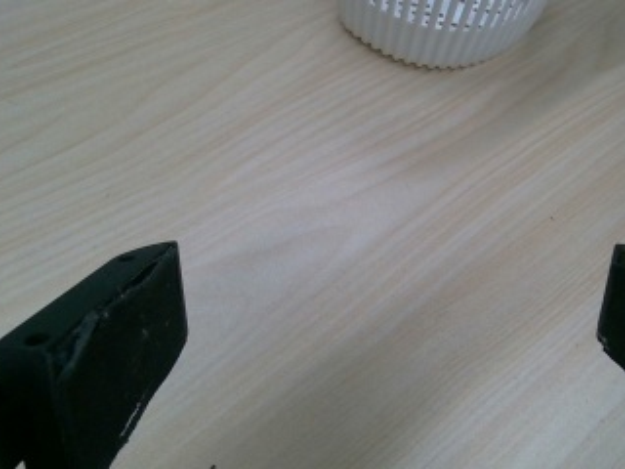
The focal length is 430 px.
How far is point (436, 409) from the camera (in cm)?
17.3
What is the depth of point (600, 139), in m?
0.248
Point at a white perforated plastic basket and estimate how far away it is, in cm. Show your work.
Position in the image: (432, 34)
Endpoints: (354, 34), (522, 34)
Span in the image = 522 − 354 = 168 px
Actual span ≈ 10.0 cm
Distance = focal length × actual span / span in the image = 430 × 10.0 / 168 = 25.6 cm
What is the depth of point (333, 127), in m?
0.234
